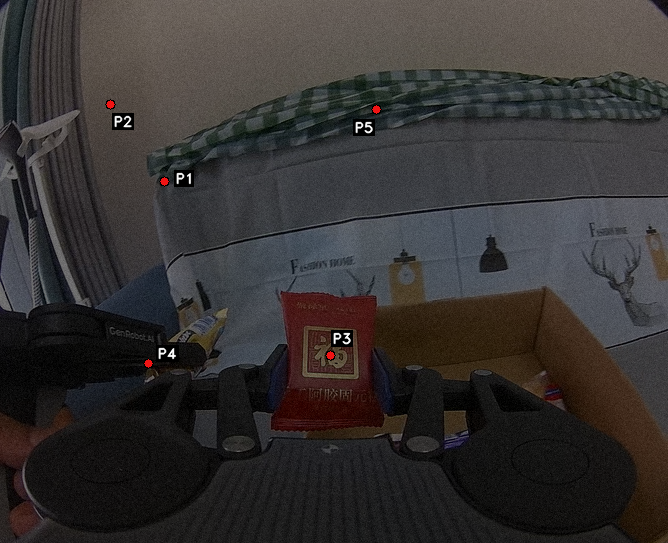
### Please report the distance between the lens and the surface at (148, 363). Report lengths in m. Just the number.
0.158

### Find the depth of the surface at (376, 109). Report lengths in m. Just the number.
0.516

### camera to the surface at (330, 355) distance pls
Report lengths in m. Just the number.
0.122

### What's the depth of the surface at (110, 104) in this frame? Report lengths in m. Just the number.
0.708

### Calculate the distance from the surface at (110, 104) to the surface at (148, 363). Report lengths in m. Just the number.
1.035

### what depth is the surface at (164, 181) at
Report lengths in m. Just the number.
0.573

